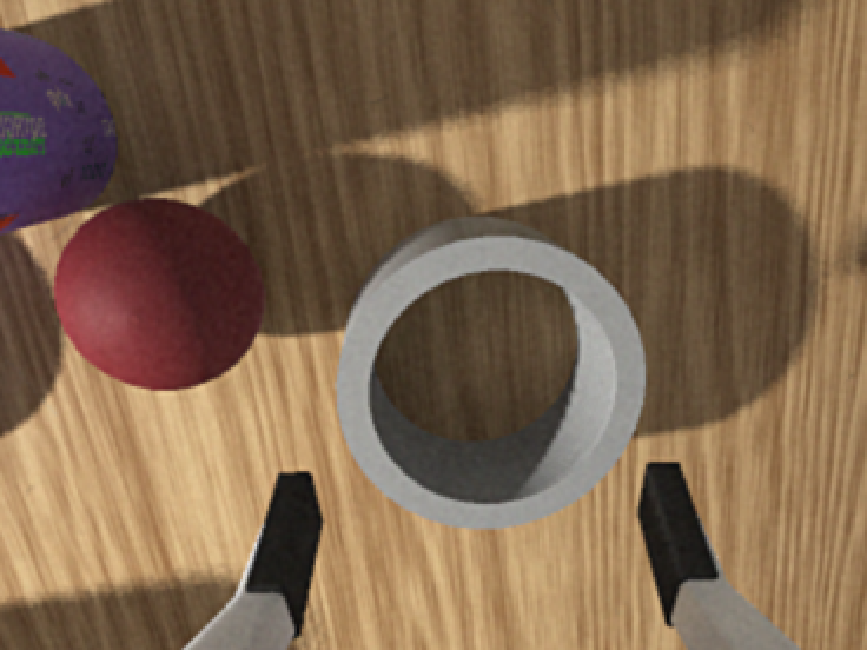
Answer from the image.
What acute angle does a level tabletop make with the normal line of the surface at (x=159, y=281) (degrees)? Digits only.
65
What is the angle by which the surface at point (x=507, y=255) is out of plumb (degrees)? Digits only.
90
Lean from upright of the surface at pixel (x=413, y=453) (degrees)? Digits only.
0
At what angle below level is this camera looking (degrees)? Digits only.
75
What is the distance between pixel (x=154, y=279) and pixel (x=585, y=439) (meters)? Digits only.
0.14
